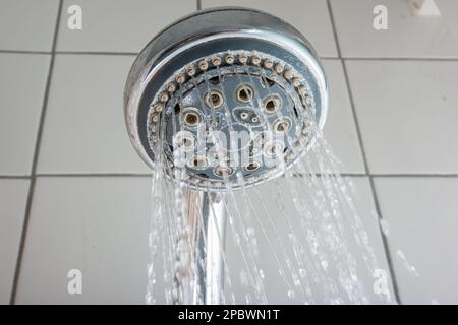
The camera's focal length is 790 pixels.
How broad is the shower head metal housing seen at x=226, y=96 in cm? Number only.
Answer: 10.0
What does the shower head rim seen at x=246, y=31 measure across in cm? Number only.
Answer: 9.3
